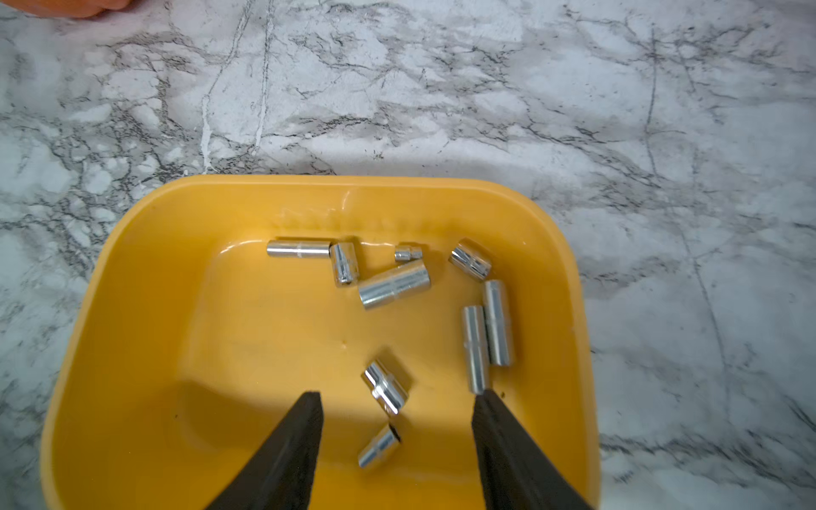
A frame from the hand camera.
distance left right from fingers to the shallow yellow-orange plastic storage box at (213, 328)? Roughly is fine. Reply in plain English.

Around 13cm to the left.

How far do the fingertips need to slide left or right to match up with the short socket at (344, 259)? Roughly is fine. Reply in plain English.

Roughly 4cm to the left for the short socket at (344, 259).

distance from fingertips to the thick socket at (403, 280)? Roughly is fine. Reply in plain English.

About 9cm from the thick socket at (403, 280).

Estimate the straight-line distance from the gripper tips to the silver socket at (477, 358). Roughly is fine. Reply in plain English.

I'd put it at 9cm.

